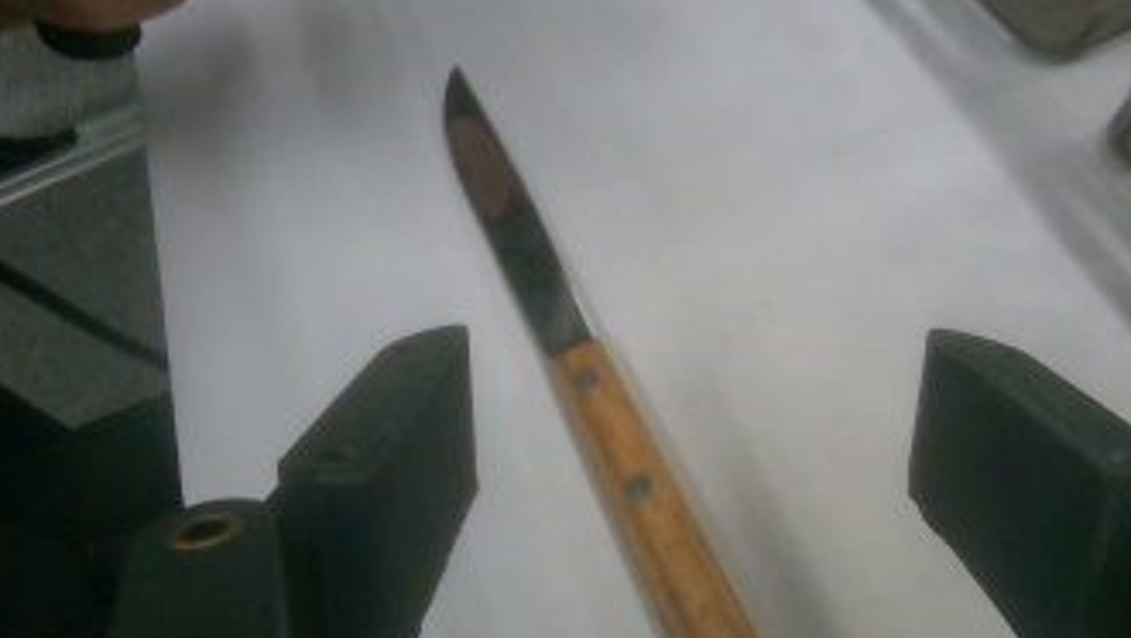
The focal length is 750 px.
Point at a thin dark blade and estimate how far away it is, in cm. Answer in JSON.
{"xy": [488, 176], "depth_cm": 20.3}
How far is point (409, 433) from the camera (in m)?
0.075
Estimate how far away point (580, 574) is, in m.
0.158
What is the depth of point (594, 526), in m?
0.162
